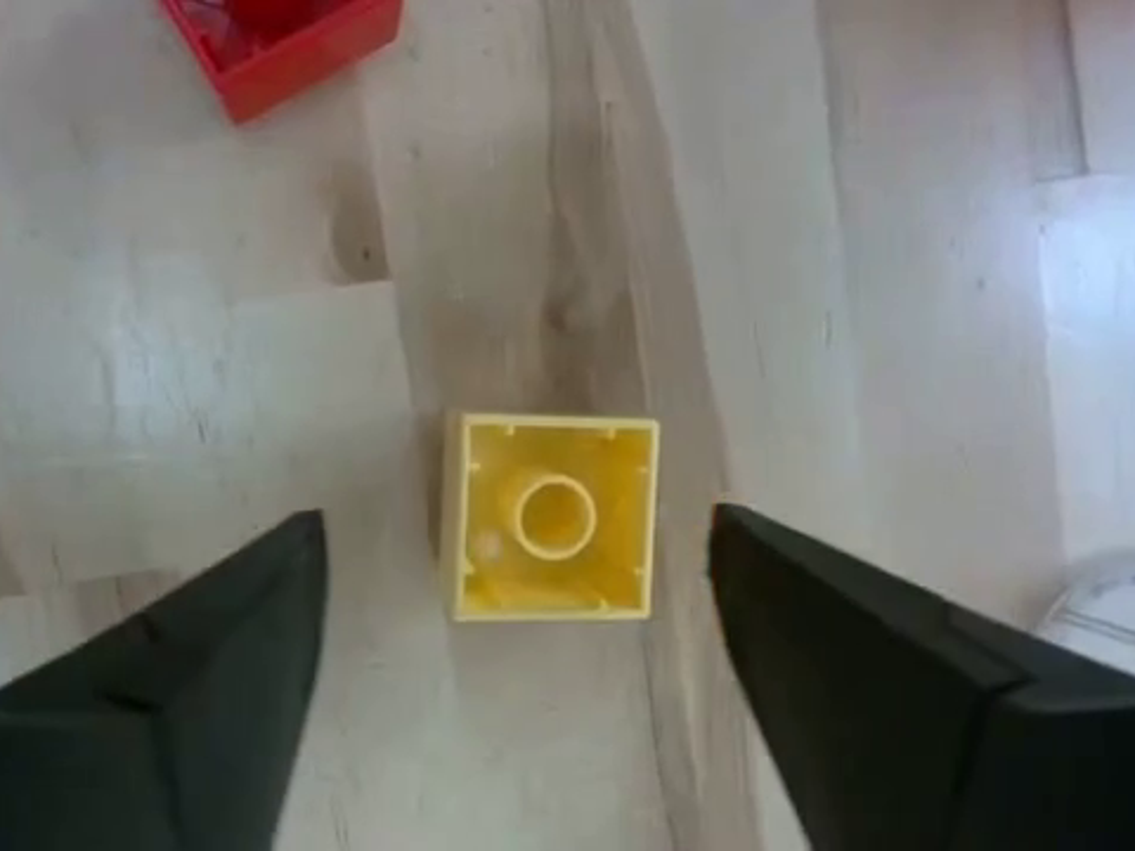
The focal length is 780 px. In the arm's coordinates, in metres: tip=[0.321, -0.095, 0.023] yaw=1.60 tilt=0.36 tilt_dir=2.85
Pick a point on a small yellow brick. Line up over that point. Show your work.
Small yellow brick: pixel (552, 514)
Spot straight below the gripper: (511, 531)
Offset right in the image ≈ 0.007 m
Offset up in the image ≈ 0.003 m
Image right, in the arm's axes = (cos(yaw), sin(yaw)) = (cos(1.60), sin(1.60)) = (-0.029, 1.000)
Image up, in the arm's axes = (-sin(yaw), cos(yaw)) = (-1.000, -0.029)
Move = offset right × image right + offset up × image up = 0.007 × (-0.029, 1.000) + 0.003 × (-1.000, -0.029) = (-0.003, 0.007) m
Target = tip + move = (0.321, -0.095) + (-0.003, 0.007) = (0.318, -0.088) m
Length of the move = √((-0.003)² + 0.007²) = 0.008 m
Lined up already (within 0.02 m)? 0.008 < 0.02, so yes
